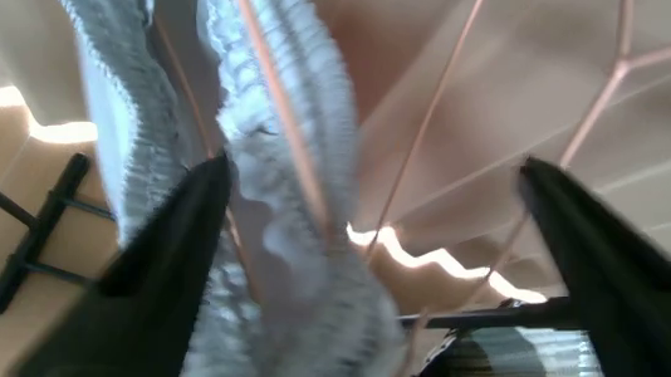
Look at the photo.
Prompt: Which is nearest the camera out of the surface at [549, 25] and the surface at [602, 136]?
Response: The surface at [549, 25]

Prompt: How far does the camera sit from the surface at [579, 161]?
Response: 24.3 inches

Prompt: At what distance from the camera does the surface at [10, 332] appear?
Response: 35.0 inches

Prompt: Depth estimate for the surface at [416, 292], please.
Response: 44.8 inches

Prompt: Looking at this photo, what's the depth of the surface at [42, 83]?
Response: 33.5 inches

